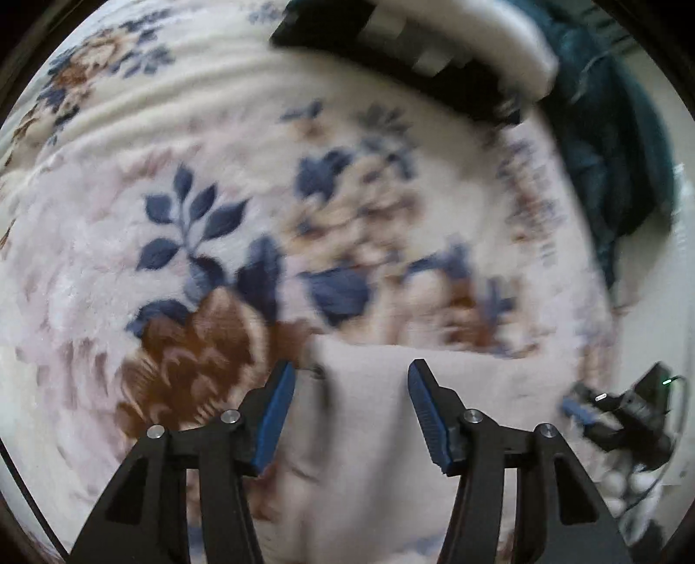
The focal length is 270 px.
Depth reading at pixel 202,389?

124 millimetres

How far away from the viewer does pixel 447,465 sit?

63 millimetres

What's the depth to pixel 559,322?

291 millimetres

Work out how far pixel 173,153 is from the camera's viewpoint.

126 millimetres

Straight-line distance, pixel 559,322 to pixel 202,389?

417 millimetres

Pixel 172,326 is how far from the camera?

121 millimetres

Of pixel 324,181 and pixel 312,406, which sits deeper in the scene?

pixel 324,181

